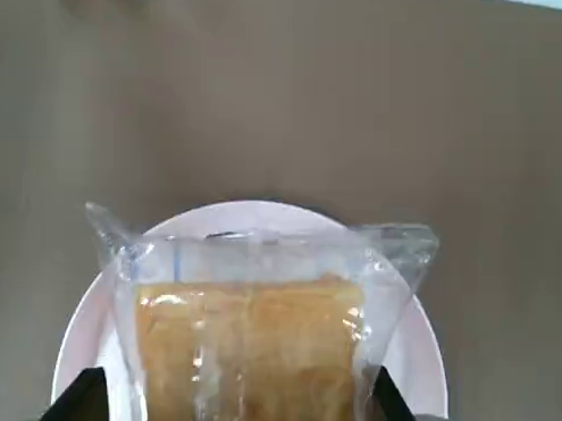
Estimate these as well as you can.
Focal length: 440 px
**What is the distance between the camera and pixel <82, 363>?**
Approximately 0.213 m

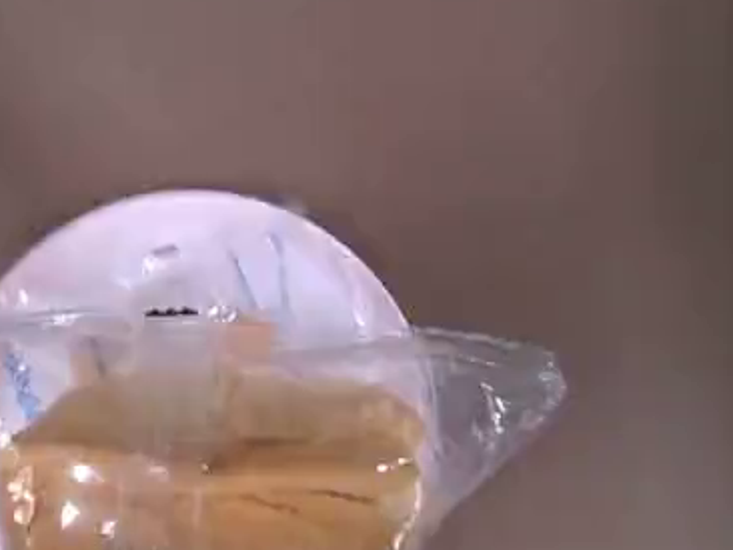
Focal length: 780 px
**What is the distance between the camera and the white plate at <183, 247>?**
Approximately 0.306 m

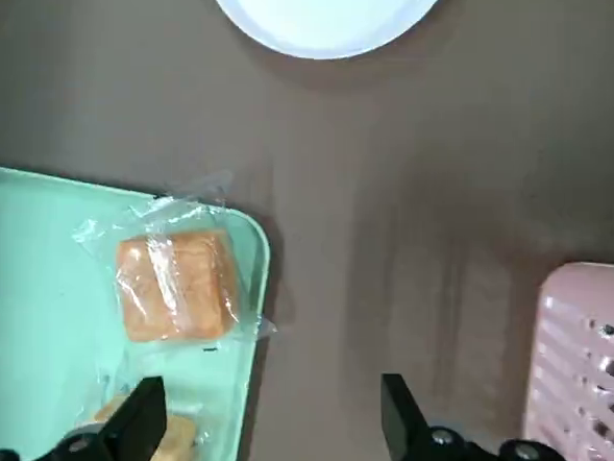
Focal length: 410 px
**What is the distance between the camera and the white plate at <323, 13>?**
Approximately 0.296 m

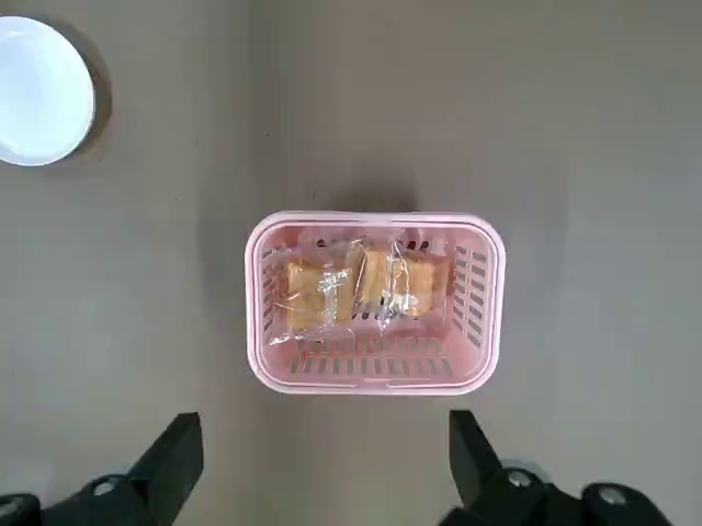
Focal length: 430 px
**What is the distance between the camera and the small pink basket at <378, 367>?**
Approximately 0.517 m

